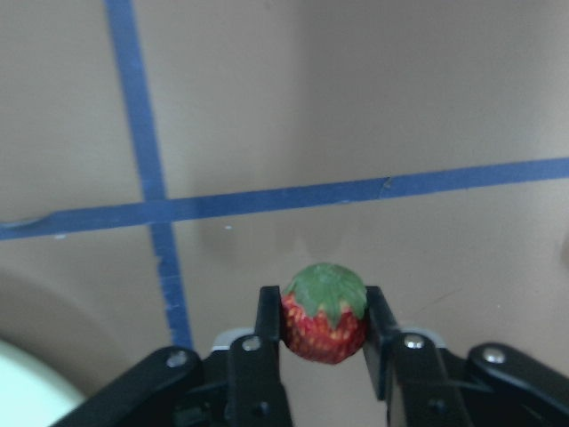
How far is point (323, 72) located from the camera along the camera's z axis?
0.156 m

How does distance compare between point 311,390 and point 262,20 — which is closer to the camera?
point 262,20

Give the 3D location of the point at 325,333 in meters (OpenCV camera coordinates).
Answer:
(0.011, 0.039, 0.132)

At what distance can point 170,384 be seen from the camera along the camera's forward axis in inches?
3.85

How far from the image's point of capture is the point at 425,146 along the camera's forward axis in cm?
17.0

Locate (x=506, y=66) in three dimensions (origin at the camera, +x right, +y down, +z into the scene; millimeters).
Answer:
(86, -58, 166)

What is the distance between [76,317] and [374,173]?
0.435 ft

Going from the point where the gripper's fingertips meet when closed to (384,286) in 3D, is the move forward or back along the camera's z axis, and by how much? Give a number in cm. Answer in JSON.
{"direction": "forward", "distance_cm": 2.8}

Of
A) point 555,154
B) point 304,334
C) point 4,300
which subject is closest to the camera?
point 304,334

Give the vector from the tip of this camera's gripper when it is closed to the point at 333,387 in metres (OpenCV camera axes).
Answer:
(0.009, 0.045, 0.038)

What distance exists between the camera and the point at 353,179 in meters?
0.170

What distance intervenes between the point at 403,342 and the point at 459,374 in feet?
0.051

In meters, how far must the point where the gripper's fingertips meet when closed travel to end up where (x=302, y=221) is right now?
0.037

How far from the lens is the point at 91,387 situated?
176mm

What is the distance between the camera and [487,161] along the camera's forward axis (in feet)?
0.581

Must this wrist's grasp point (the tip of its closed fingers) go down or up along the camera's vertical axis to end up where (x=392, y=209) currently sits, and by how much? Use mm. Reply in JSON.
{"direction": "up", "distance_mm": 40}

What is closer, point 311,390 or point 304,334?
point 304,334

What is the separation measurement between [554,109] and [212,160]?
14.4 centimetres

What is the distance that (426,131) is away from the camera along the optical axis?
169 millimetres

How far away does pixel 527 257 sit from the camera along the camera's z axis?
0.195 meters

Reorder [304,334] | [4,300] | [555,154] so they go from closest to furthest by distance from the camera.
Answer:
[304,334]
[4,300]
[555,154]

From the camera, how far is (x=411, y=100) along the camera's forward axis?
16.4 cm

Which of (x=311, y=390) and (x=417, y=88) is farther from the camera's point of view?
(x=311, y=390)

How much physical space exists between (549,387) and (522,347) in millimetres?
137

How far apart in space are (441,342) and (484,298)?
0.264 feet

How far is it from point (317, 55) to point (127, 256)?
0.347ft

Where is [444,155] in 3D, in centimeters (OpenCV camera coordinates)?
(6.4, -2.4, 17.3)
